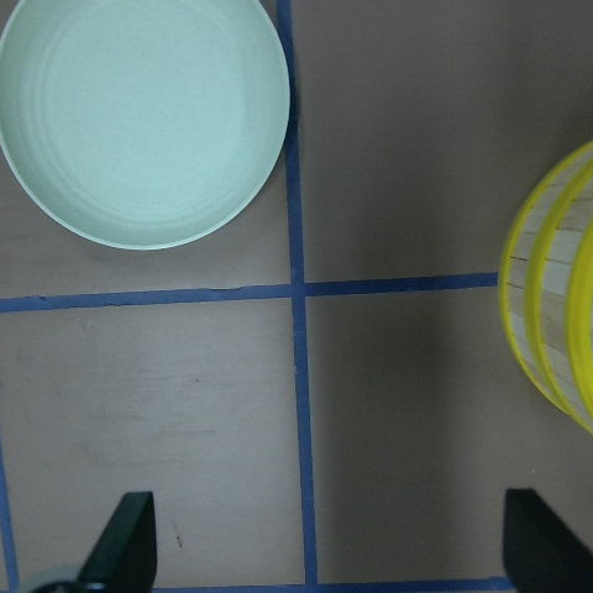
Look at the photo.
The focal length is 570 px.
Find the left/right offset of the pale green plate @ (142, 110) relative to the tips of the gripper.
Left: 4.3 in

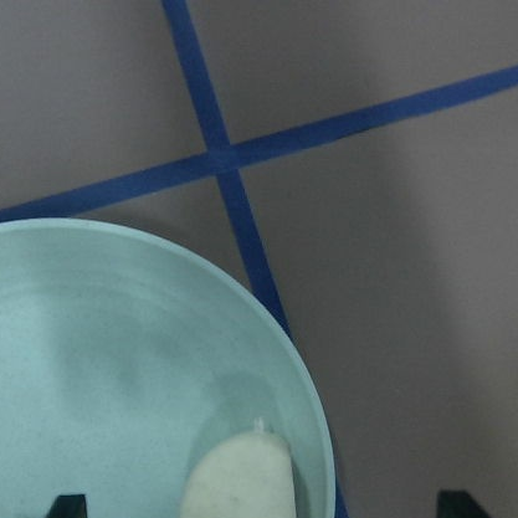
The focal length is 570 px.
Find the left/right offset of the pale green plate @ (24, 363) relative to the tips of the gripper.
Left: 3.4 in

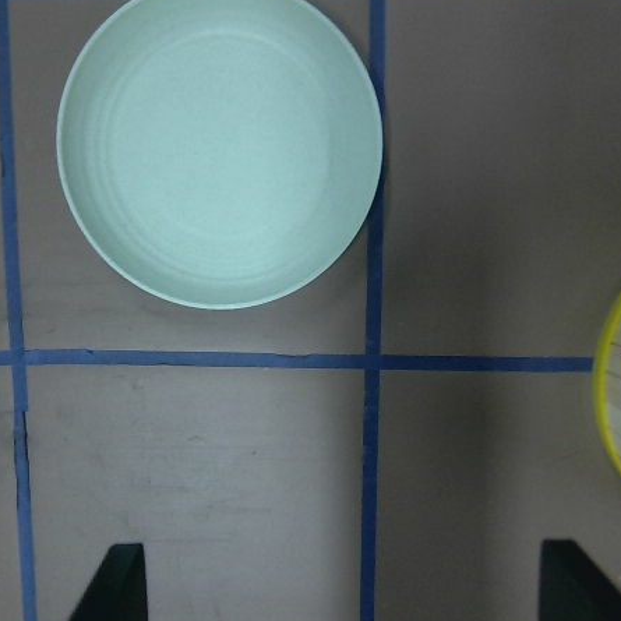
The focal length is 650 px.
Find the left/right offset of the pale green plate @ (221, 116) relative to the tips of the gripper.
Left: 2.2 in

